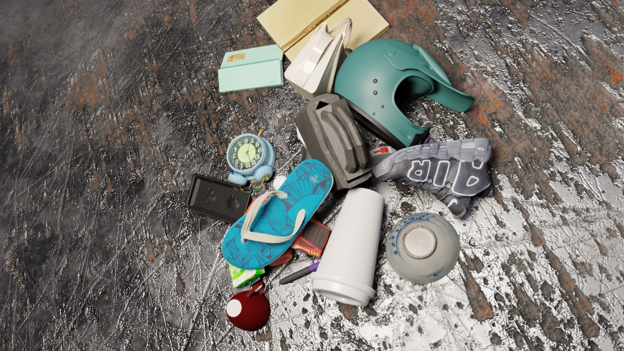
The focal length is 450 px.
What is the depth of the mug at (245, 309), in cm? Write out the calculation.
Edges: (257, 282), (257, 330)
Actual size parallel to the image plane ~ 10.3 cm
Size in pixels = 330 - 282 = 48 px
Distance from the camera = focal length * actual size / size in pixels = 450 * 10.3 / 48 = 96.6 cm
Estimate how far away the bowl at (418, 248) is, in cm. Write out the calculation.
Edges: (386, 247), (460, 247)
Actual size parallel to the image plane ~ 15.0 cm
Size in pixels = 460 - 386 = 74 px
Distance from the camera = focal length * actual size / size in pixels = 450 * 15.0 / 74 = 91.2 cm
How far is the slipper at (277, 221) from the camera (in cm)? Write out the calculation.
Edges: (324, 163), (234, 266)
Actual size parallel to the image plane ~ 27.7 cm
Size in pixels = sqrt((324 - 234)**2 + (266 - 163)**2) = 137 px
Distance from the camera = focal length * actual size / size in pixels = 450 * 27.7 / 137 = 91.0 cm
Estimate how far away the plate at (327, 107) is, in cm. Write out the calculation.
Edges: (295, 130), (345, 100)
Actual size parallel to the image plane ~ 14.0 cm
Size in pixels = sqrt((345 - 295)**2 + (130 - 100)**2) = 58 px
Distance from the camera = focal length * actual size / size in pixels = 450 * 14.0 / 58 = 108.6 cm
